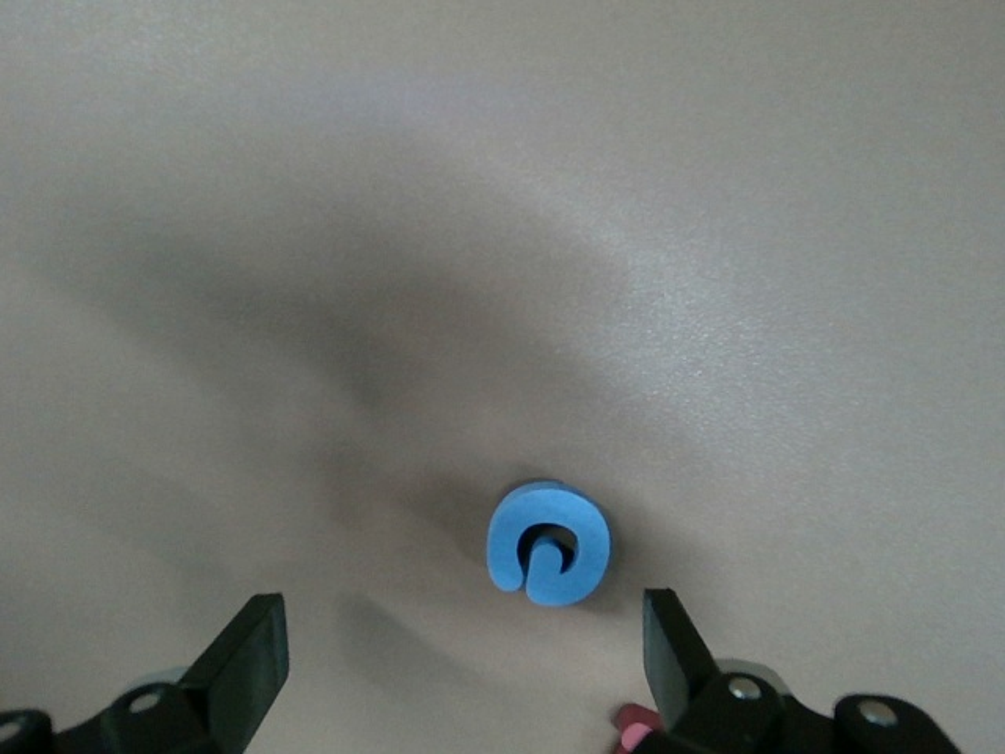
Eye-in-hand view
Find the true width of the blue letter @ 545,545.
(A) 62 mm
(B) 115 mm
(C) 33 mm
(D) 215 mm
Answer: (C) 33 mm
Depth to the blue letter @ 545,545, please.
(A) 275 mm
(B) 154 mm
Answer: (B) 154 mm
